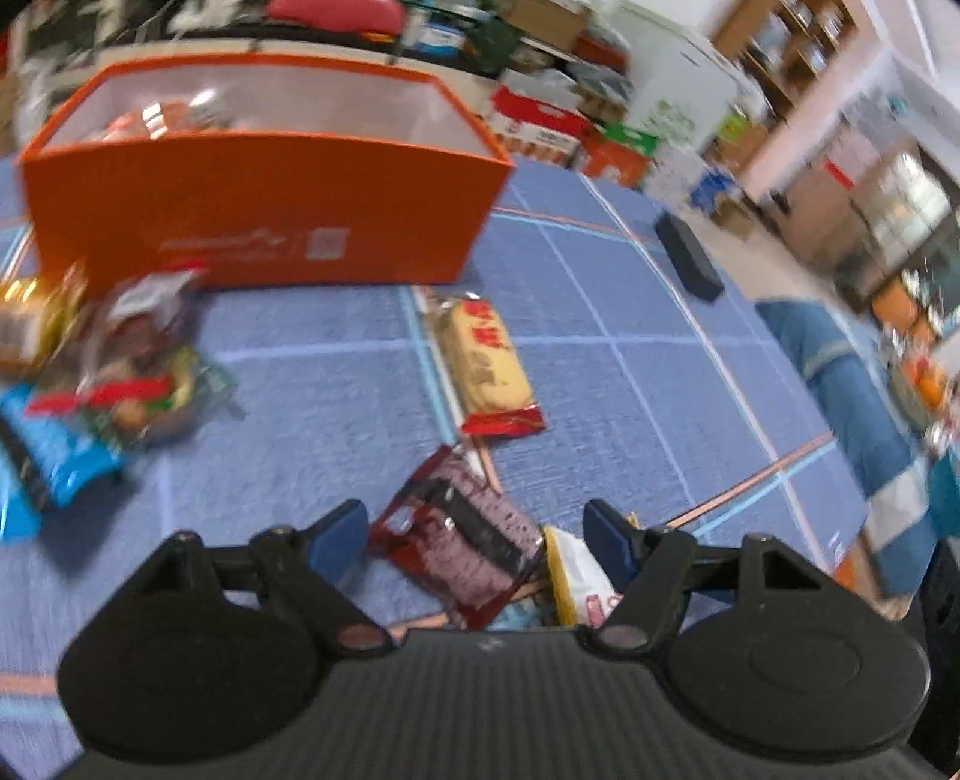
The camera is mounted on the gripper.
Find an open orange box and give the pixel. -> column 264, row 210
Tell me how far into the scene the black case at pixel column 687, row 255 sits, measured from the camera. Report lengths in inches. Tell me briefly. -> 20.1 in from the camera.
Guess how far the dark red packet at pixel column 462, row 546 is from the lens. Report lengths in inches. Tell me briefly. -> Approximately 7.1 in.
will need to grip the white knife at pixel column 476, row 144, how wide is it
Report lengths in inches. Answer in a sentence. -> I can't spot any white knife.
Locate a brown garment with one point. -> No brown garment in view, so I can't say.
